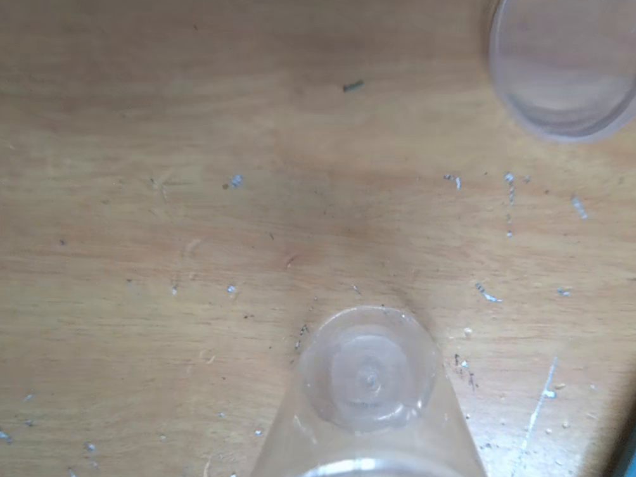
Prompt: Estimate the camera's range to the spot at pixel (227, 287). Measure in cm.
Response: 18.5

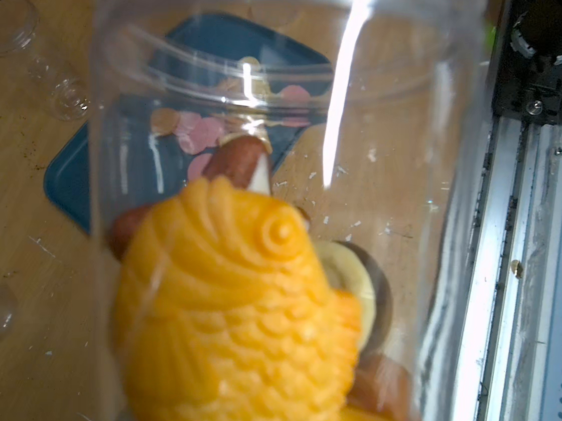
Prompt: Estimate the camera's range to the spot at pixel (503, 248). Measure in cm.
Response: 34.5

